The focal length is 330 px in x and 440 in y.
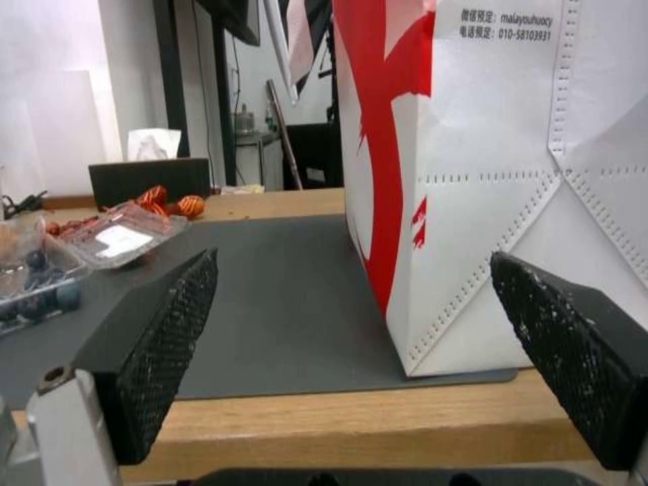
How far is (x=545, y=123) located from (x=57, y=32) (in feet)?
3.213

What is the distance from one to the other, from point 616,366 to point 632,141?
169mm

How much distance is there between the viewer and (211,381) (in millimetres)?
223

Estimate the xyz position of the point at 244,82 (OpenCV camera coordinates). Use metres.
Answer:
(-0.619, -0.930, 2.526)

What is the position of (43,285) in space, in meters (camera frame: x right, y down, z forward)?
(-0.268, 0.031, 0.309)

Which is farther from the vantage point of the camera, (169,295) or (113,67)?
(113,67)

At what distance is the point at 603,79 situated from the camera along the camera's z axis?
0.176 meters

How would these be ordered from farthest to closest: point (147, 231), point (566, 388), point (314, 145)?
1. point (314, 145)
2. point (147, 231)
3. point (566, 388)

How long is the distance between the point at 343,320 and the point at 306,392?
81 mm

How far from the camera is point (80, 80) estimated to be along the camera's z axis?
717mm

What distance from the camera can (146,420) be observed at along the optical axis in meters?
0.079

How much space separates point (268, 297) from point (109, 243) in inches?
9.81

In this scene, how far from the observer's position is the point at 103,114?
0.759 meters

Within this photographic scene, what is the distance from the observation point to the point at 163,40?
2.872ft

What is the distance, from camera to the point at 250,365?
23.4cm

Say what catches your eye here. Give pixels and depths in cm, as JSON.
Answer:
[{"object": "bag", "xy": [500, 169], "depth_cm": 18.3}]

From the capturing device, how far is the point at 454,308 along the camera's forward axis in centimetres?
19.8

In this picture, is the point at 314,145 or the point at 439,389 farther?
the point at 314,145
